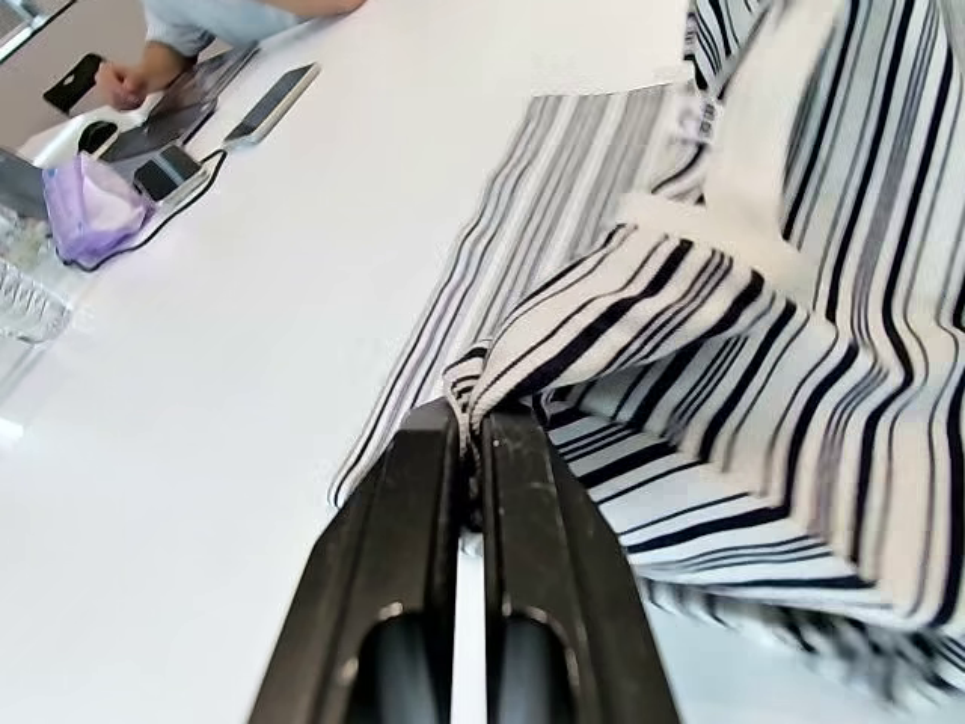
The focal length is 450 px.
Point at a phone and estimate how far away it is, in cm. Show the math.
Pixel: (249, 124)
Edges: (237, 145), (311, 65)
Size in pixels = sqrt((311 - 237)^2 + (145 - 65)^2) = 109 px
Actual size: about 15.8 cm
Distance from the camera = focal length * actual size / size in pixels = 450 * 15.8 / 109 = 65.2 cm
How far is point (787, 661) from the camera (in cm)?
12.7
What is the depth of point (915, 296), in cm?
15.3
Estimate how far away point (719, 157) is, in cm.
14.4
